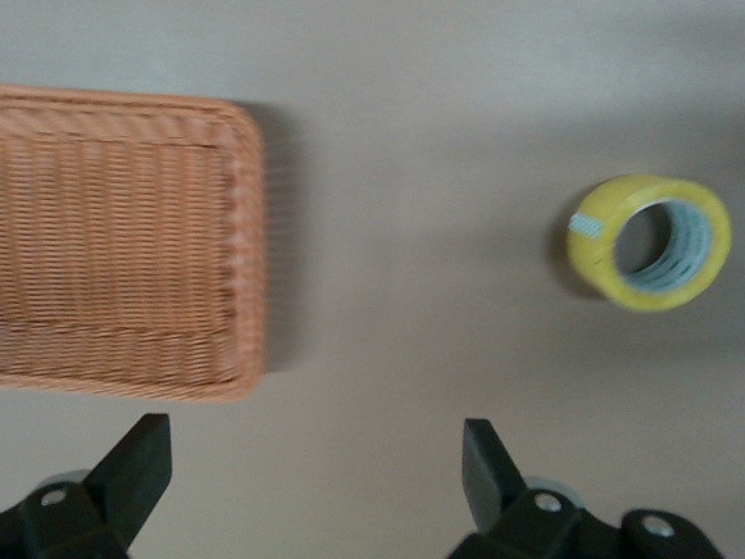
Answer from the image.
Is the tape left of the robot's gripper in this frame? No.
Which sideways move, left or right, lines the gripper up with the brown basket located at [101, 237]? Left.
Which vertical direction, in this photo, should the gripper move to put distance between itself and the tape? Down.
